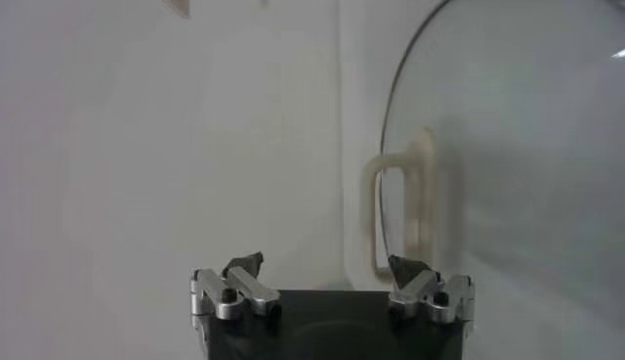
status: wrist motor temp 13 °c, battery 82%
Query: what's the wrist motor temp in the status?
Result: 13 °c
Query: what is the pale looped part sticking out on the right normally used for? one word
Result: pulling
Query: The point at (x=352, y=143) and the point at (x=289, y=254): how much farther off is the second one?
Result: approximately 11.0 centimeters
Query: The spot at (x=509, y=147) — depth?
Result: approximately 16.9 centimeters
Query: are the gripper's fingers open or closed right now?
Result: they're open
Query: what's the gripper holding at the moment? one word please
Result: nothing
